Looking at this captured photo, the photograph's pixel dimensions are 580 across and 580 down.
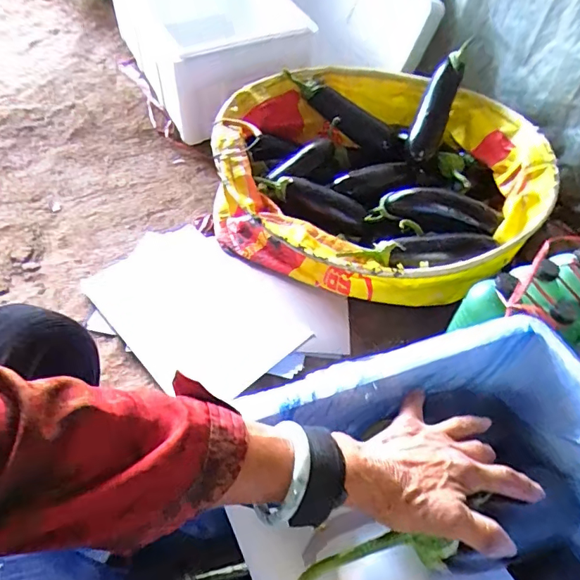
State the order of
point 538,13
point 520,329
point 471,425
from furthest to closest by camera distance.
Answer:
point 538,13, point 520,329, point 471,425

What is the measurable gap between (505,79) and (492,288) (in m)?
0.636

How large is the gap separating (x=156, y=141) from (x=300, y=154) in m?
0.401

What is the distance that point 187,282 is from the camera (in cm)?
95.2

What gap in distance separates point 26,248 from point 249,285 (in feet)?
1.508

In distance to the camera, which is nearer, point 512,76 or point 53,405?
point 53,405

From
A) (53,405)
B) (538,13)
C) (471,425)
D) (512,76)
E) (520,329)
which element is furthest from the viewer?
(512,76)

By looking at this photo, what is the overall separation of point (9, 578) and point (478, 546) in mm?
308

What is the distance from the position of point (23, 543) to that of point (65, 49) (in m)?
1.360

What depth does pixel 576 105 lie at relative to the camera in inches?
34.42

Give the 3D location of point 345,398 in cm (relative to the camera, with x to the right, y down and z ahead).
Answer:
(4.9, 9.5, 41.7)

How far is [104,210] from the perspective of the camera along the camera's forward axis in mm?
1042

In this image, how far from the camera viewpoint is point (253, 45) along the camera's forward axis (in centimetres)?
99.1

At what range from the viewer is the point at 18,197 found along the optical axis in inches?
40.54

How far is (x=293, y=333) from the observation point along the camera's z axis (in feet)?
3.076

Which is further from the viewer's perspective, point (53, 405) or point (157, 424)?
point (157, 424)

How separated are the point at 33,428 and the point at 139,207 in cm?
90.9

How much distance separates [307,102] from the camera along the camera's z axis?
1.093m

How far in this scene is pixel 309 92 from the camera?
1085mm

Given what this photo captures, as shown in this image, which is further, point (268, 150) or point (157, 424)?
point (268, 150)

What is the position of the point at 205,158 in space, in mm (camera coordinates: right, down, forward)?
(-205, -320, 1156)

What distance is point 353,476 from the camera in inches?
12.50

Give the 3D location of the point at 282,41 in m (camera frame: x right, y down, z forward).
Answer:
(-0.016, -0.546, 1.041)
